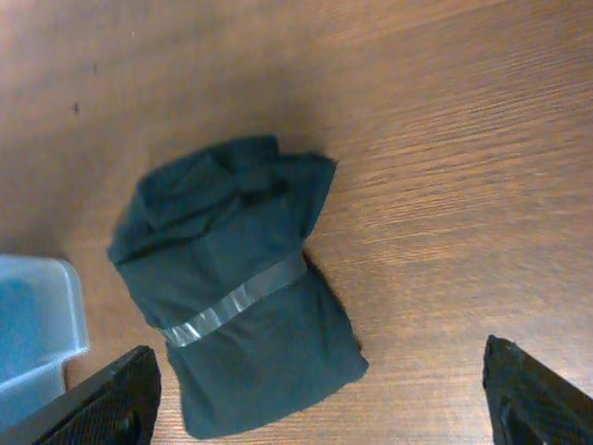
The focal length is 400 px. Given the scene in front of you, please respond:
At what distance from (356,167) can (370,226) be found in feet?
0.121

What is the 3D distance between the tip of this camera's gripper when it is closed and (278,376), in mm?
137

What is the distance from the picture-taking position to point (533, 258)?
0.696ft

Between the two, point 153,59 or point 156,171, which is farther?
point 153,59

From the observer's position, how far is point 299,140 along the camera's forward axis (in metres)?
0.253

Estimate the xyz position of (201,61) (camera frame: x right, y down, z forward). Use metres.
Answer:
(-0.065, -0.111, 0.276)

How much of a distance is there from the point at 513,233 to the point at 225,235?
15.7 centimetres

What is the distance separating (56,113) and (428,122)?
0.892ft

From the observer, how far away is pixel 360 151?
9.51 inches

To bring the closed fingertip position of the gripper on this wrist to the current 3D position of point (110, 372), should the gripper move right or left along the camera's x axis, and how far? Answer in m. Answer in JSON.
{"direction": "left", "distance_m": 0.037}

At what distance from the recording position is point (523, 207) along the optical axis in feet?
0.706

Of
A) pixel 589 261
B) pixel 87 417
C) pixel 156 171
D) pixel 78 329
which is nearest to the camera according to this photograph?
pixel 87 417

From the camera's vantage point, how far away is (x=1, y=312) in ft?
0.820

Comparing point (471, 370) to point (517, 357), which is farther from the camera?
point (471, 370)

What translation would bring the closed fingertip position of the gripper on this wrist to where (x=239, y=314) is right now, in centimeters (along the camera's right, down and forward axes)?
(-3.3, 1.6, 12.8)

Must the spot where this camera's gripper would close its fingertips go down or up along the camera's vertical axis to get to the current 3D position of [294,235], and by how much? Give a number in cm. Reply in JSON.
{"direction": "up", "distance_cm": 2.7}

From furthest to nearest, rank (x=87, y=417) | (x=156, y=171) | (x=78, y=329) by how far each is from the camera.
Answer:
1. (x=78, y=329)
2. (x=156, y=171)
3. (x=87, y=417)

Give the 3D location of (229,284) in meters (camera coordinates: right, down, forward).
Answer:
(-0.037, 0.035, 0.223)

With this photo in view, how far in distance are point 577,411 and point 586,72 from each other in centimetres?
21.9

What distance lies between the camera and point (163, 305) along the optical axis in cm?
23.0

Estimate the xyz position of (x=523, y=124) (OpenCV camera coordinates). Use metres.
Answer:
(0.126, -0.055, 0.218)

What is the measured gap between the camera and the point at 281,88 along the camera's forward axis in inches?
10.19

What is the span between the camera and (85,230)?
0.291 meters

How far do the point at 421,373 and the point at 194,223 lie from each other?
6.06 inches

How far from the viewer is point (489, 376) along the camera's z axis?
0.081 metres

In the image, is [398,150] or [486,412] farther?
[398,150]
